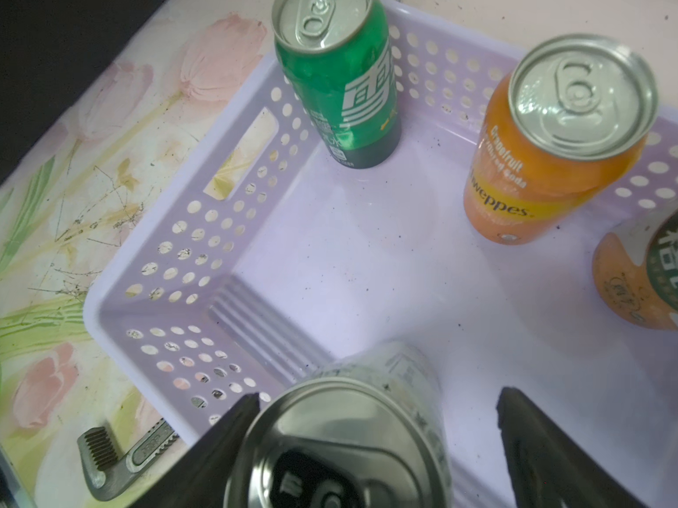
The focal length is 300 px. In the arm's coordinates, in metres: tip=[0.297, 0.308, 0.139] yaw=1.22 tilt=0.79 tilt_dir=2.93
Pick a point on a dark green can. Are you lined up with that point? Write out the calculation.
Dark green can: pixel (328, 17)
Where the gripper would land if lowered straight down: (380, 407)
Offset right in the picture: about -0.029 m
Offset up in the picture: about 0.165 m
Picture right, in the arm's axes = (cos(yaw), sin(yaw)) = (cos(1.22), sin(1.22)) = (0.344, 0.939)
Picture up, in the arm's axes = (-sin(yaw), cos(yaw)) = (-0.939, 0.344)
Move = offset right * picture right + offset up * picture up = -0.029 * (0.344, 0.939) + 0.165 * (-0.939, 0.344) = (-0.165, 0.030) m
Goal = tip + move = (0.297, 0.308) + (-0.165, 0.030) = (0.132, 0.338) m
Distance to move = sqrt((-0.165)^2 + 0.030^2) = 0.168 m
Lined up (within 0.02 m)? 0.168 >= 0.02, so no
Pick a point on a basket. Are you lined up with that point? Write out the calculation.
Basket: pixel (252, 285)
Where the gripper would land if lowered straight down: (380, 407)
Offset right in the picture: about -0.123 m
Offset up in the picture: about 0.059 m
Picture right, in the arm's axes = (cos(yaw), sin(yaw)) = (cos(1.22), sin(1.22)) = (0.344, 0.939)
Picture up, in the arm's axes = (-sin(yaw), cos(yaw)) = (-0.939, 0.344)
Move = offset right * picture right + offset up * picture up = -0.123 * (0.344, 0.939) + 0.059 * (-0.939, 0.344) = (-0.098, -0.095) m
Goal = tip + move = (0.297, 0.308) + (-0.098, -0.095) = (0.199, 0.213) m
Distance to move = sqrt((-0.098)^2 + (-0.095)^2) = 0.136 m
Lined up (within 0.02 m)? 0.136 >= 0.02, so no
